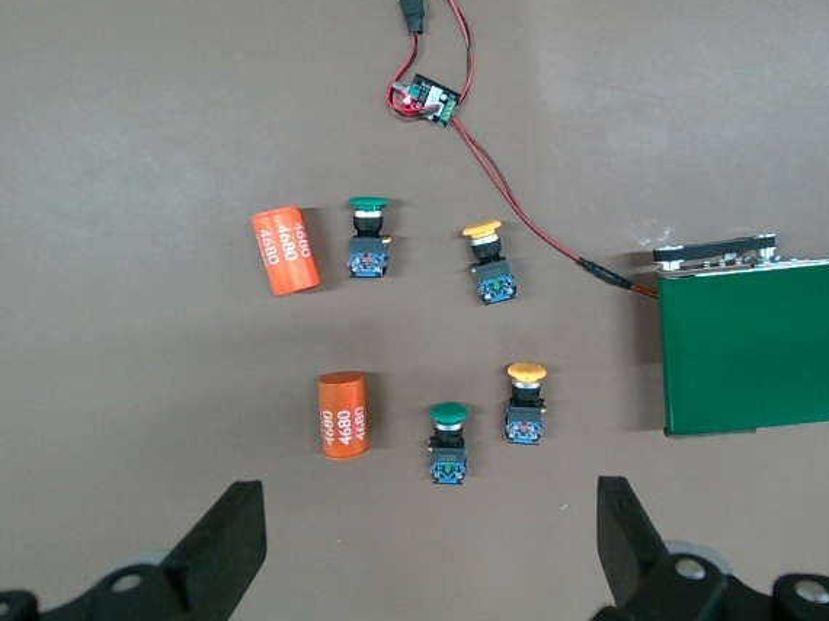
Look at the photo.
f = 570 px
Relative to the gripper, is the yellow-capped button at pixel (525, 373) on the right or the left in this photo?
right
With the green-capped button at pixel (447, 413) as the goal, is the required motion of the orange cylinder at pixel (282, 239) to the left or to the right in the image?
right
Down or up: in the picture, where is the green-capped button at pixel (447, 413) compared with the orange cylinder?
down
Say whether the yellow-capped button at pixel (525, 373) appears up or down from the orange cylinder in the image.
down
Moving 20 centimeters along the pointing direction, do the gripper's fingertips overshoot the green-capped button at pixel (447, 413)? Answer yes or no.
No
